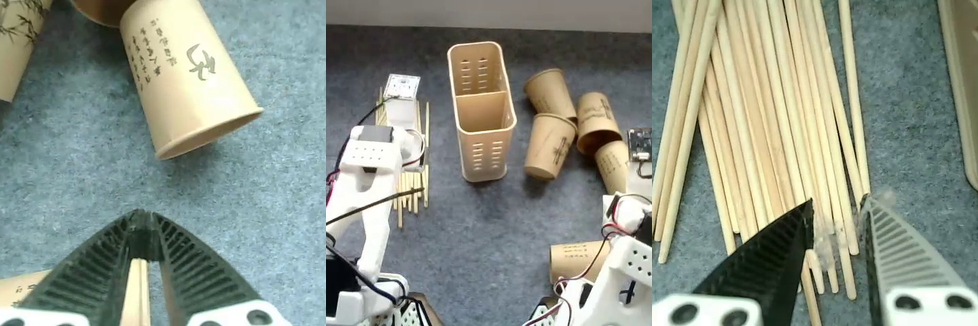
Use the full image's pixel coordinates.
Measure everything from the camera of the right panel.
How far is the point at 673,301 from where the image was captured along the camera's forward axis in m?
0.075

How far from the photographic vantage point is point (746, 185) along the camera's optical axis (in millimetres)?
164

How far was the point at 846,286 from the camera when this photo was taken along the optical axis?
174 mm

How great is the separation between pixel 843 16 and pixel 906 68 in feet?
0.138

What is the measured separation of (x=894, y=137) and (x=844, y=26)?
0.063 metres

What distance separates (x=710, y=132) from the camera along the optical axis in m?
0.166

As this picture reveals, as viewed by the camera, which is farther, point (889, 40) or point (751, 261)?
point (889, 40)

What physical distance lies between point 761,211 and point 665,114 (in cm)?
7.4

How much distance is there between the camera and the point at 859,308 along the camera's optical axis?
0.609 ft

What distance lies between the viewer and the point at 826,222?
167 millimetres

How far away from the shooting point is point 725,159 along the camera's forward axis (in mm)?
164

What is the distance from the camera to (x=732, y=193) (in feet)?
0.545

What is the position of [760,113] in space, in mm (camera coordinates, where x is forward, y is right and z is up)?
(159, -28, 25)

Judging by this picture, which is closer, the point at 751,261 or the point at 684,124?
the point at 751,261

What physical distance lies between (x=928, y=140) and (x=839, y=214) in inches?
2.44

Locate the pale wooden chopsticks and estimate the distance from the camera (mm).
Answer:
(770, 109), 158 mm

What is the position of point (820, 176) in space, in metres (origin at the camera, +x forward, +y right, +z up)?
(0.162, 0.003, -0.007)
